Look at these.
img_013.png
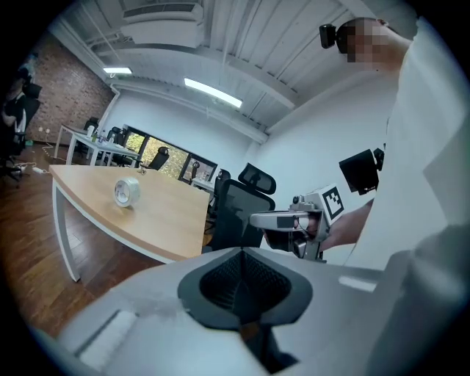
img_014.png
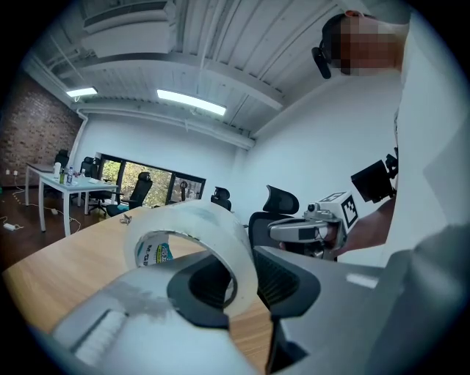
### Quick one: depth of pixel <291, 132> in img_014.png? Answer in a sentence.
Pixel <291, 132> in img_014.png appears at a camera distance of 1.44 m.

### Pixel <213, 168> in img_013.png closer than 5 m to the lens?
Yes.

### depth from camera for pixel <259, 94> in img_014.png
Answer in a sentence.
The picture puts pixel <259, 94> in img_014.png at a depth of 1.39 m.

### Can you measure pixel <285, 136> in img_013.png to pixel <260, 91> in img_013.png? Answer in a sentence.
The actual distance between pixel <285, 136> in img_013.png and pixel <260, 91> in img_013.png is close to 1.14 m.

